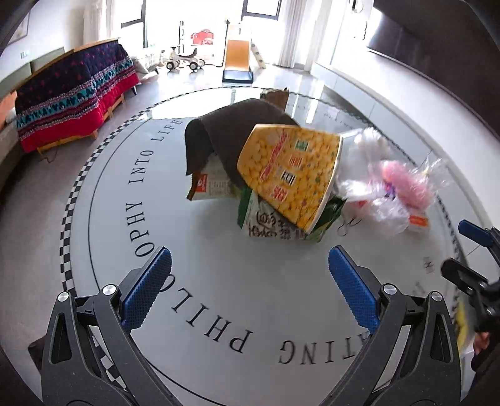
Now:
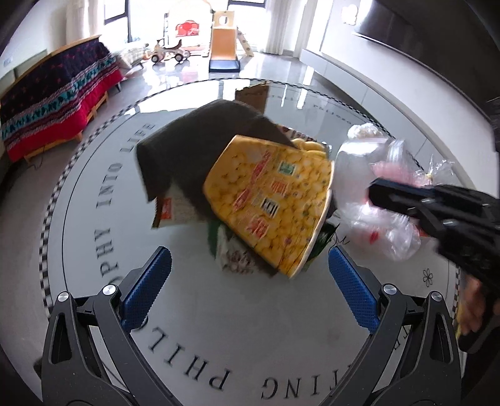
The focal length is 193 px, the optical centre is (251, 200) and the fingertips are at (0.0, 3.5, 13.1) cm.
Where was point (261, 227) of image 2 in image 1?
[281, 193]
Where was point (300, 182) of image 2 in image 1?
[313, 155]
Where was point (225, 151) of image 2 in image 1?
[250, 137]
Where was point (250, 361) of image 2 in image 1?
[270, 323]
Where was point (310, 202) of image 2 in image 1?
[321, 171]
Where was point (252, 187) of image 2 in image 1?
[273, 163]
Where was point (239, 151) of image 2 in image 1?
[260, 137]
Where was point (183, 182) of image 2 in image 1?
[223, 156]
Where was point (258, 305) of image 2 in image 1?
[279, 268]
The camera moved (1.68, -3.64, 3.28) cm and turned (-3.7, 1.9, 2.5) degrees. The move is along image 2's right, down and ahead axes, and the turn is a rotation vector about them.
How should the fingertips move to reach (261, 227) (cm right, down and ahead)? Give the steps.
In image 1: (281, 193)
Lens distortion: small
Without the rotation = (281, 193) rotated by (3.7, -1.9, -2.5) degrees = (274, 179)
Parallax in y = 179 - 227 = -48 px
Pixels from centre = 179 - 200 = -21 px
Depth = (focal length * move down - pixels from centre * move ahead) / parallax = (193 * (-3.64) - (-21) * 3.28) / (-48) = (-702.52 - (-68.88)) / (-48) = -633.64 / (-48) = 13.2 cm
Right of the camera = (x - centre x) * depth / focal length = (261 - 251) * 13.2 / 193 = 0.7 cm
Down from the camera = (y - centre y) * depth / focal length = (227 - 200) * 13.2 / 193 = 1.8 cm
Offset = (right, down, depth) - fingertips = (0.7, 1.8, 13.2) - (0.0, 3.5, 13.1) = (0.7, -1.7, 0.1) cm
Is that point where the fingertips would close? maybe
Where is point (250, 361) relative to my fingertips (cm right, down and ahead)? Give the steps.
In image 1: (270, 323)
Lens distortion: too large to triangulate
Depth by eye ~ 11.8 cm
Right of the camera ~ -0.1 cm
Down from the camera ~ 13.4 cm
Offset = (right, down, depth) - fingertips = (-0.1, 13.4, 11.8) - (0.0, 3.5, 13.1) = (-0.1, 9.9, -1.3) cm
Is that point where the fingertips would close? no
